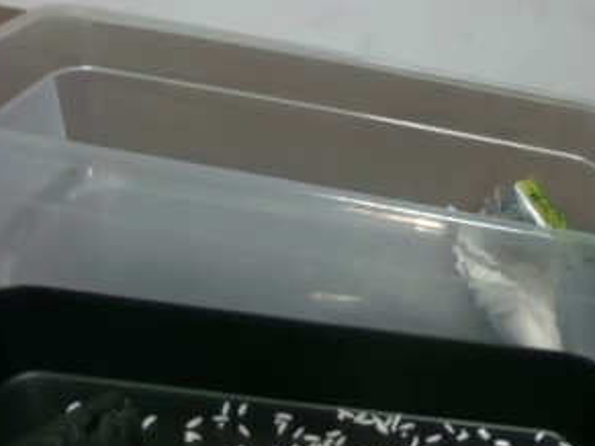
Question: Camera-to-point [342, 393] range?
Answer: 29.0 cm

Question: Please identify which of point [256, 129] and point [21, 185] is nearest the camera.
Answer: point [21, 185]

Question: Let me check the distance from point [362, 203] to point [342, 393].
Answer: 8.9 cm

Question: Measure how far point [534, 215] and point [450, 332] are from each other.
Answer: 6.9 cm

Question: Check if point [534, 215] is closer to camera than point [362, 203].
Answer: nope

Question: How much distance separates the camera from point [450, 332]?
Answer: 28.8 cm

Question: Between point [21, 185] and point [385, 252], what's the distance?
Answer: 14.7 cm

